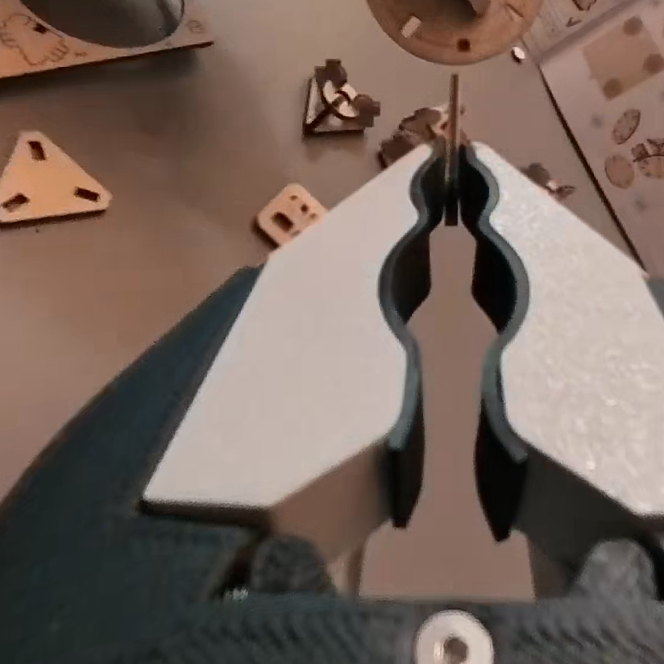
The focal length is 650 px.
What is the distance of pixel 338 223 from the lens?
0.345ft

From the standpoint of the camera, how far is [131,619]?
0.215 feet

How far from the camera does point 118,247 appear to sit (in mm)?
200

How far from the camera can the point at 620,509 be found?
6.4 cm

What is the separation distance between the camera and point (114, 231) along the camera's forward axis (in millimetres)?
200

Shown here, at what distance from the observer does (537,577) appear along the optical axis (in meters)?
0.232

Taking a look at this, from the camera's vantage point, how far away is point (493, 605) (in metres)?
0.057

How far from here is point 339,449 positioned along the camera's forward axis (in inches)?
2.92
